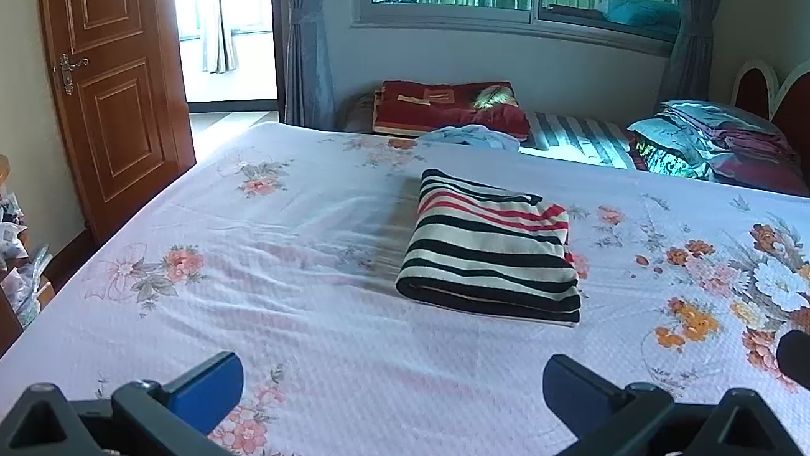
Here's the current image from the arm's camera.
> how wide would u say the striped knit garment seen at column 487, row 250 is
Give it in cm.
21 cm.
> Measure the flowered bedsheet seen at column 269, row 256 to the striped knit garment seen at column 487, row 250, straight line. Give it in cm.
28 cm.
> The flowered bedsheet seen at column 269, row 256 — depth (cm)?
60 cm.
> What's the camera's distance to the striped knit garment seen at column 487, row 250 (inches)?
22 in.
